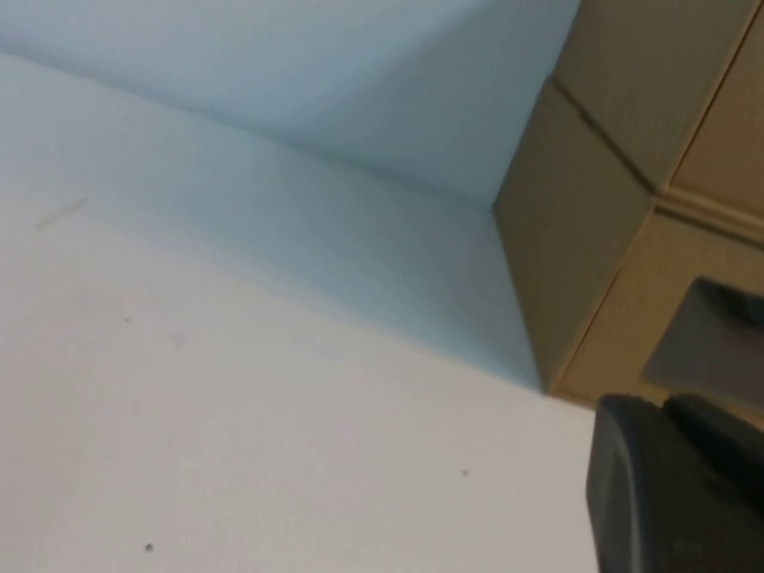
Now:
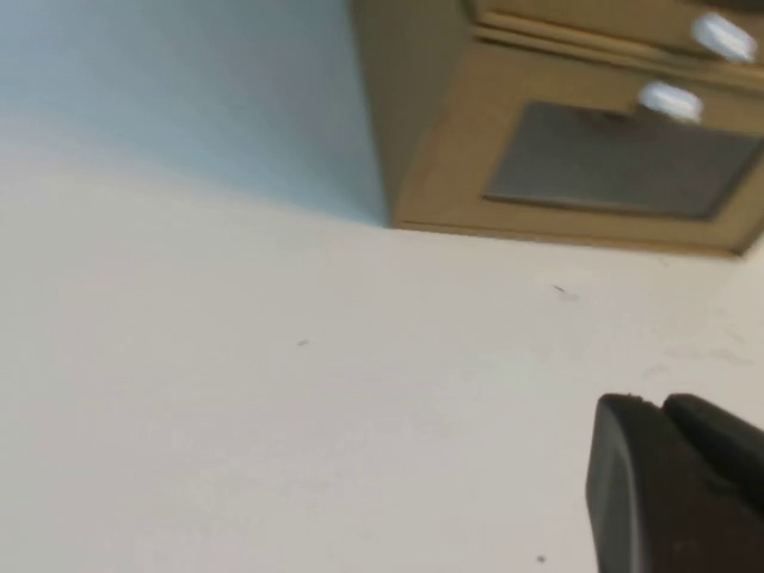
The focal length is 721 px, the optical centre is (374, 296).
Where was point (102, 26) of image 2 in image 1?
[293, 212]
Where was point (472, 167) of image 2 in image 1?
[636, 339]
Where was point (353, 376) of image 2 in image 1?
[519, 513]
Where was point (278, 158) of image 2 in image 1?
[438, 324]
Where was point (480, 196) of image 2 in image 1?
[641, 375]
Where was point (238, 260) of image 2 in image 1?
[403, 393]
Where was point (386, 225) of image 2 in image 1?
[541, 392]
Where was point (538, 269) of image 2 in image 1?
hidden
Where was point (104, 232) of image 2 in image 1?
[287, 349]
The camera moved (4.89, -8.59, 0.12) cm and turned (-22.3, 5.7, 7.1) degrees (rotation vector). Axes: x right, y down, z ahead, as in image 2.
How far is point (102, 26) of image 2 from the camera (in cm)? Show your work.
Same point in image 1: (293, 212)
Lens distortion: small
Without the rotation = (293, 212) rotated by (22.3, -5.7, -7.1) degrees = (172, -89)
Disparity in y = -89 − 26 = -115 px
Pixels from centre = -89 − 296 = -385 px
Depth = (focal length × move down − pixels from centre × move ahead) / disparity = (721 × (-8.59) − (-385) × 0.12) / (-115) = (-6193.39 − (-46.2)) / (-115) = -6147.19 / (-115) = 53.5 cm
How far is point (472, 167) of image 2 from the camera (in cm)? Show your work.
Same point in image 1: (636, 339)
Lens distortion: small
Without the rotation = (636, 339) rotated by (22.3, -5.7, -7.1) degrees = (556, 23)
Disparity in y = 23 − 167 = -144 px
Pixels from centre = 23 − 296 = -273 px
Depth = (focal length × move down − pixels from centre × move ahead) / disparity = (721 × (-8.59) − (-273) × 0.12) / (-144) = (-6193.39 − (-32.76)) / (-144) = -6160.63 / (-144) = 42.8 cm
